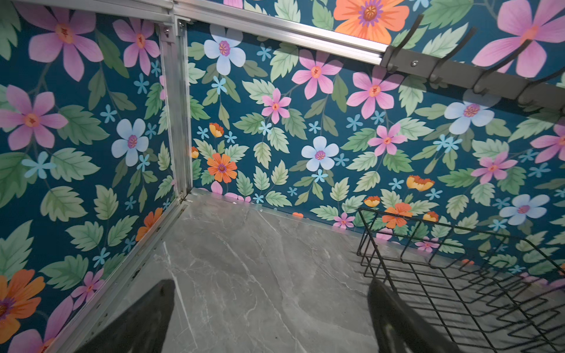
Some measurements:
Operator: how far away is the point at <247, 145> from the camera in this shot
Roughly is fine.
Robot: In this image, the depth of the point at <247, 145> is roughly 20 in.
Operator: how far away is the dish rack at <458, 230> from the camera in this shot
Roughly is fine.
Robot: In this image, the depth of the dish rack at <458, 230> is roughly 21 in.
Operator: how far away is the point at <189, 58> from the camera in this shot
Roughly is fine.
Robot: In this image, the depth of the point at <189, 58> is roughly 17 in.
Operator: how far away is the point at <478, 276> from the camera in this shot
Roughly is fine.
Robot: In this image, the depth of the point at <478, 276> is roughly 21 in.
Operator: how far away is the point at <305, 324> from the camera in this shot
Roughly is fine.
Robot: In this image, the depth of the point at <305, 324> is roughly 14 in.
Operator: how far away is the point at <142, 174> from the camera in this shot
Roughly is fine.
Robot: In this image, the depth of the point at <142, 174> is roughly 17 in.
